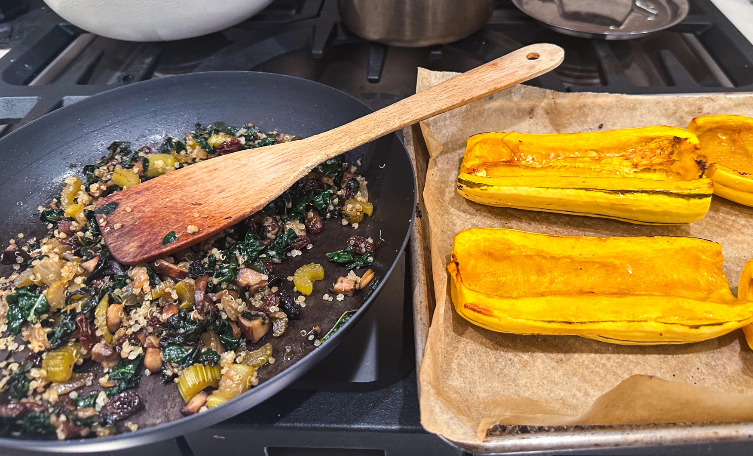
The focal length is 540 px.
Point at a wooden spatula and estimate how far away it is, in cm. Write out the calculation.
Location: (280, 164)
Edge pixels: (103, 236), (562, 51)
Size in the image = sqrt((562 - 103)**2 + (236 - 51)**2) = 495 px
Physical size ~ 28.5 cm
Depth = focal length * physical size / size in the image = 540 * 28.5 / 495 = 31.1 cm
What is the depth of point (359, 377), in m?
0.27
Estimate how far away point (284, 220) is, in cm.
32.1
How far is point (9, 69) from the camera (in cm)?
42.2
